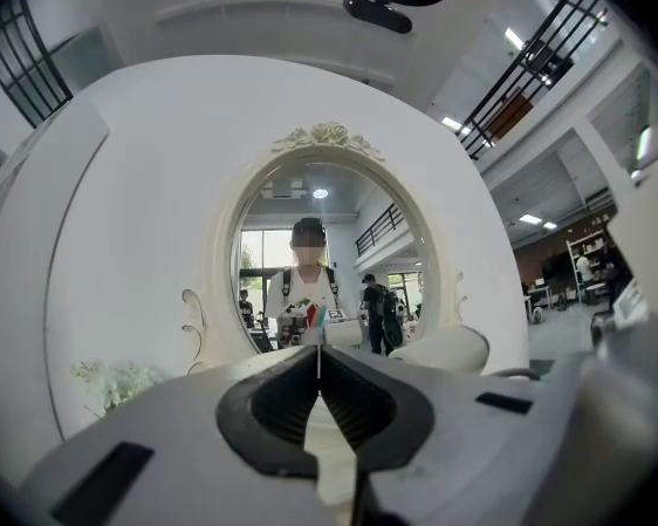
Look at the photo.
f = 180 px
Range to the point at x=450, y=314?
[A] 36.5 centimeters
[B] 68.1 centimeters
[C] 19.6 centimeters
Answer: A
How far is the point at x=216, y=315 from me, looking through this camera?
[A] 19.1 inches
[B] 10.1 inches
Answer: B
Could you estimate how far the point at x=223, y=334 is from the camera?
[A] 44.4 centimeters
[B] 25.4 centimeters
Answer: B
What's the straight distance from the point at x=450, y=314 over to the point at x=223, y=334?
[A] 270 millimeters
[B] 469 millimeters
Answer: B
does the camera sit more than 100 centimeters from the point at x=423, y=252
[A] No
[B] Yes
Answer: A
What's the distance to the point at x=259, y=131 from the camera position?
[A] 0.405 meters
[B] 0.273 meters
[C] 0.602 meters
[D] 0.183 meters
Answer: A
